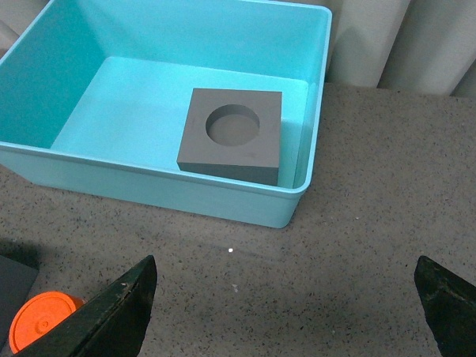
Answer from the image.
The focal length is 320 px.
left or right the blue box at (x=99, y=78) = Left.
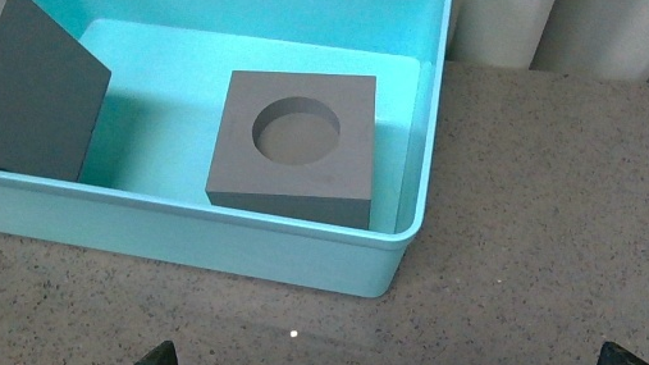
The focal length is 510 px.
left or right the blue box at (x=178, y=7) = Left.
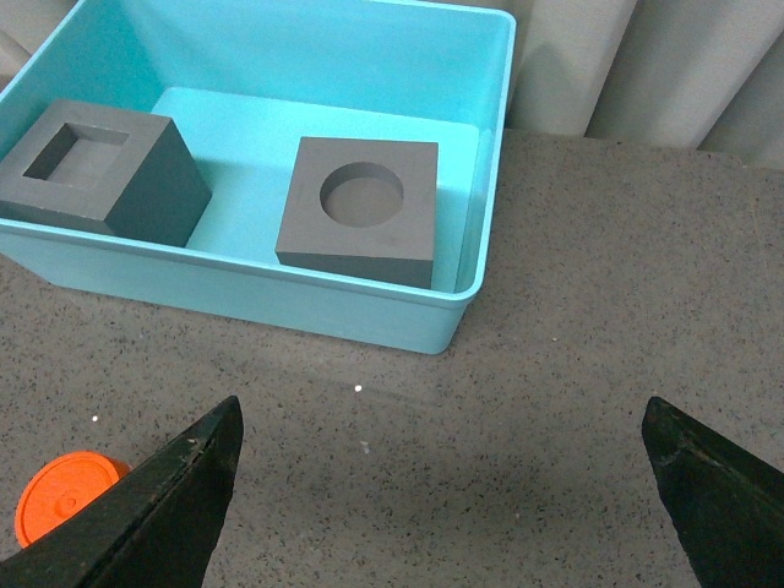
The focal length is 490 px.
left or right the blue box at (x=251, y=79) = Left.
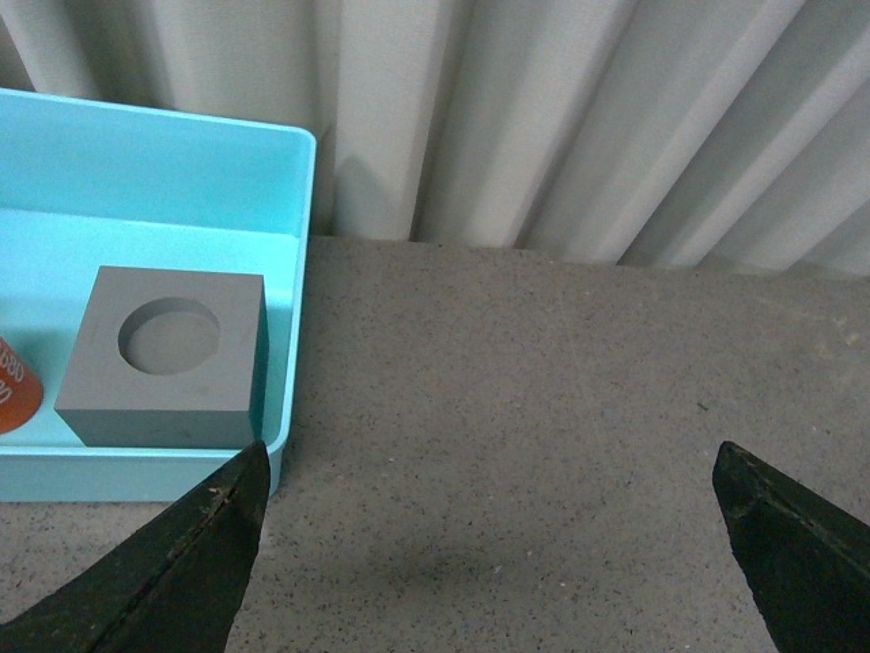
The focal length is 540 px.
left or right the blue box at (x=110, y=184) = Left.
